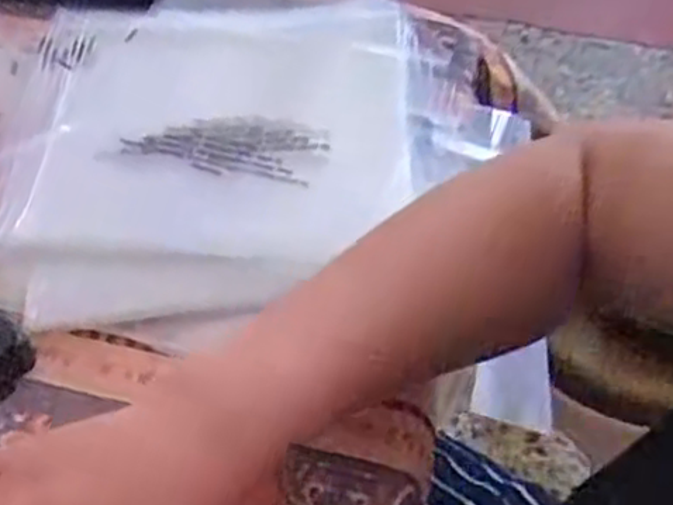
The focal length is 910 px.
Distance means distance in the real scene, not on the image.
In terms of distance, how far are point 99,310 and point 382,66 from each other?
230 mm

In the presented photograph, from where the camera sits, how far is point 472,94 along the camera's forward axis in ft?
1.804

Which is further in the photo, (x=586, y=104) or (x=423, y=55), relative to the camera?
(x=586, y=104)

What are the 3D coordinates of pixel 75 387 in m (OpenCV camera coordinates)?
(-0.122, 0.063, 0.417)

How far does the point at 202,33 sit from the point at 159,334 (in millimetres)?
225

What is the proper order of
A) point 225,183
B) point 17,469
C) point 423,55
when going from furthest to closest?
point 423,55 → point 225,183 → point 17,469

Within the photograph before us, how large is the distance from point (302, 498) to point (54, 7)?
36.1 cm

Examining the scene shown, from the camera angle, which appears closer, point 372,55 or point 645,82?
point 372,55

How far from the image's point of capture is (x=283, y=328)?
0.358 m

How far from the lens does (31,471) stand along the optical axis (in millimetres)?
327

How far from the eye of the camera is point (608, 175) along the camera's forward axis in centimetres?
37.9

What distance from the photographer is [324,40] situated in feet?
1.836

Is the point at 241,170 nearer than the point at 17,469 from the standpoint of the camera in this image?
No

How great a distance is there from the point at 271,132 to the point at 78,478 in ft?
0.806

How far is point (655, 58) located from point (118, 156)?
1367 millimetres

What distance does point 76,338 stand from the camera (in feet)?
1.407

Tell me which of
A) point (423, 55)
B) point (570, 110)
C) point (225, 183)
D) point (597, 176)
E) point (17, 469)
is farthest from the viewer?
point (570, 110)

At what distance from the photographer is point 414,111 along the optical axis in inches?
20.48

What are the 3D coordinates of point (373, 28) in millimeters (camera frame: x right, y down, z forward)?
(22, -136, 557)

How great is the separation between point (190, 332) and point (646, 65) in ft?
4.597

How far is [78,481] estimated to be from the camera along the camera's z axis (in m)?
0.314

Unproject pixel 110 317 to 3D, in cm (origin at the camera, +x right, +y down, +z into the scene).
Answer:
(-10.9, 3.1, 43.1)

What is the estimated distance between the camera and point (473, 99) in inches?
21.62
